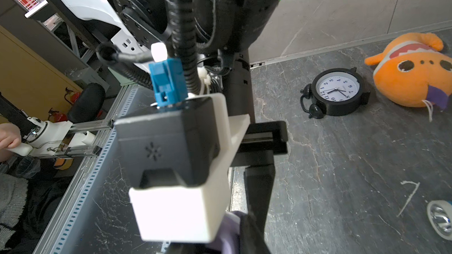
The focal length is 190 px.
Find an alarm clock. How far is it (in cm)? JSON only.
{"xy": [336, 92], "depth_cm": 43.5}
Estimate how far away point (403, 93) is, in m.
0.352
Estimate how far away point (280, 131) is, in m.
0.136
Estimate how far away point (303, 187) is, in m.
0.388
